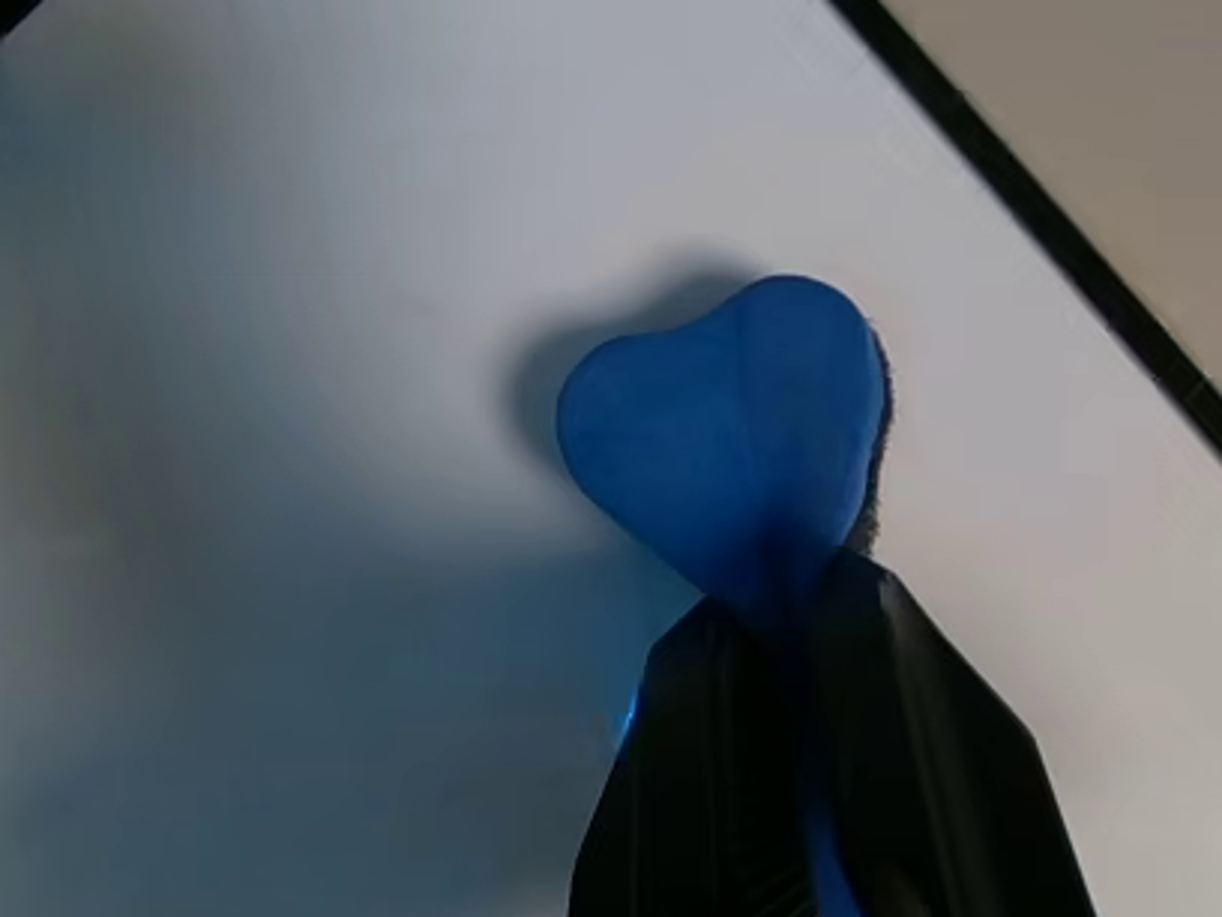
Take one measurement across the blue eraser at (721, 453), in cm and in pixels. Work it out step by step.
Physical size ≈ 3.4 cm
Edges: (648, 544), (846, 300)
Size in pixels = √((846 - 648)² + (544 - 300)²) = 314 px
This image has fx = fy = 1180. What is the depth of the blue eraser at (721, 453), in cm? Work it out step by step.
Depth = focal length × physical size / size in pixels = 1180 × 3.4 / 314 = 12.8 cm
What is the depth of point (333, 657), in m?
0.162
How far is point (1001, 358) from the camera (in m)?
0.153
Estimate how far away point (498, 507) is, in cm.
15.9
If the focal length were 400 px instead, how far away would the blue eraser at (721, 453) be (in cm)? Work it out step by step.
Depth = focal length × physical size / size in pixels = 400 × 3.4 / 314 = 4.3 cm
